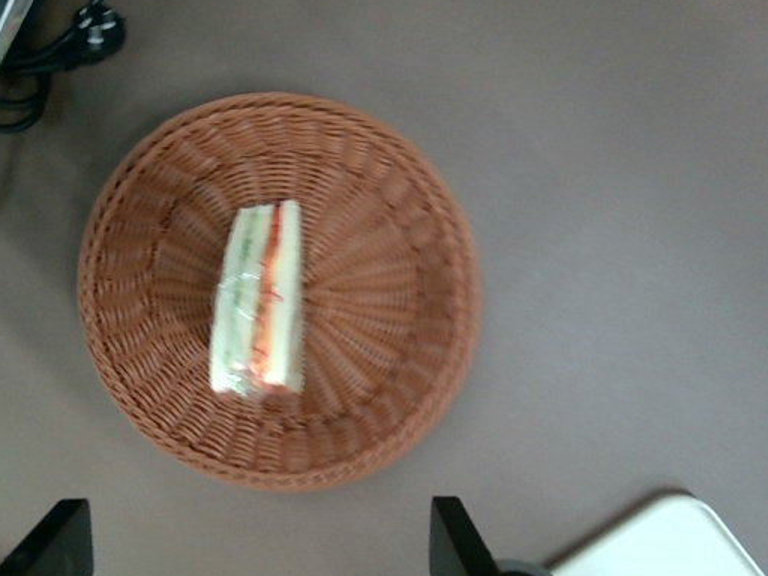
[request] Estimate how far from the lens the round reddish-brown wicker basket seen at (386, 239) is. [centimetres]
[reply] about 44.6 cm
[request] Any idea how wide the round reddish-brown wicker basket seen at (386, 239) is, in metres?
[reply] about 0.290 m
